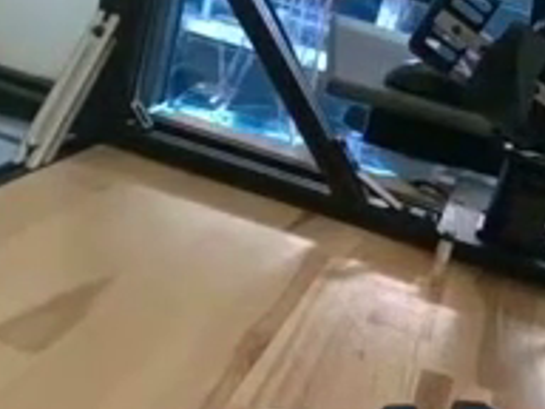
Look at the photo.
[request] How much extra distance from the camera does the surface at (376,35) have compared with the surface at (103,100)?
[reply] around 37.7 centimeters
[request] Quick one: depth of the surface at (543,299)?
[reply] around 71.7 centimeters
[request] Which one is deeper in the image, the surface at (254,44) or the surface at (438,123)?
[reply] the surface at (438,123)
